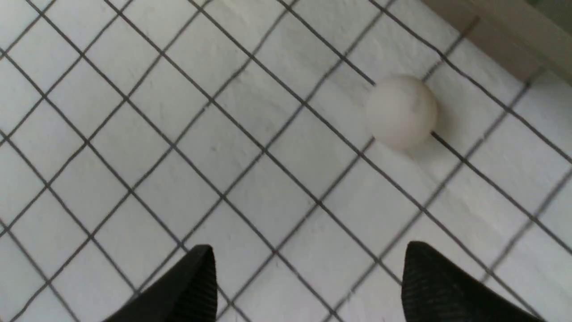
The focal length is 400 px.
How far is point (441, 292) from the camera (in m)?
0.091
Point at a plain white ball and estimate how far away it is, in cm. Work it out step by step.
Pixel: (402, 103)
Edge pixels: (401, 75), (401, 149)
Size in pixels = 149 - 75 = 74 px
Actual size ~ 4.2 cm
Distance from the camera = focal length * actual size / size in pixels = 400 * 4.2 / 74 = 22.7 cm
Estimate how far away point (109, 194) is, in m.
0.273
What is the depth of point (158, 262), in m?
0.262
